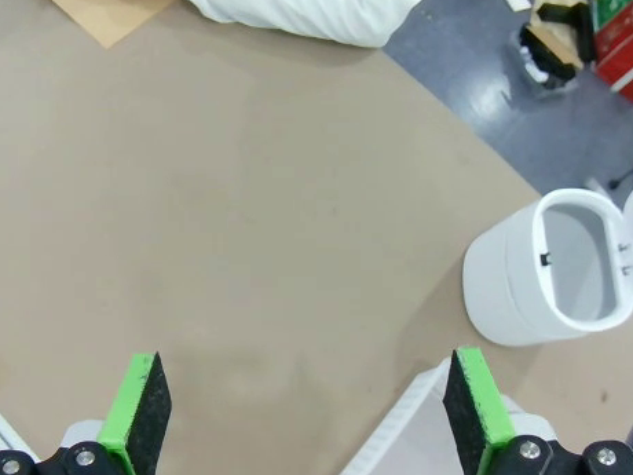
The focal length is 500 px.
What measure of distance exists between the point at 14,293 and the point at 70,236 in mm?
83

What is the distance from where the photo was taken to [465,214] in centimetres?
55.0

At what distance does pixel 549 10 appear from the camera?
1876 millimetres

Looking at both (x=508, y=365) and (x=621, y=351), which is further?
(x=621, y=351)

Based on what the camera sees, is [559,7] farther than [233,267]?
Yes

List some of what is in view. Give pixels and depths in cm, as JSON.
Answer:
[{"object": "notebook", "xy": [116, 3], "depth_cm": 54.1}]

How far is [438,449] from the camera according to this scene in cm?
46.8

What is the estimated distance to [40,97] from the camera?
0.491 m

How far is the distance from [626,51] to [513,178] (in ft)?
5.569

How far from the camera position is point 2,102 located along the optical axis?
0.479 metres

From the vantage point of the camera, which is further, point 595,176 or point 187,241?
point 595,176

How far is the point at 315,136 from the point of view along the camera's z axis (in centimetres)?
53.9

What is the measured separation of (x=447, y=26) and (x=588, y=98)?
680 millimetres

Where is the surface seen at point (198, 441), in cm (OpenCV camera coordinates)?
(-10.9, 18.9, 43.1)

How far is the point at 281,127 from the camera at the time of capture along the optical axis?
0.535 metres

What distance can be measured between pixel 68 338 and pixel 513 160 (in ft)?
5.219

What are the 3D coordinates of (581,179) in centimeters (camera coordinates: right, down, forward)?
(100.4, -21.5, 171.1)

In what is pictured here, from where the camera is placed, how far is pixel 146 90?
51.7 centimetres
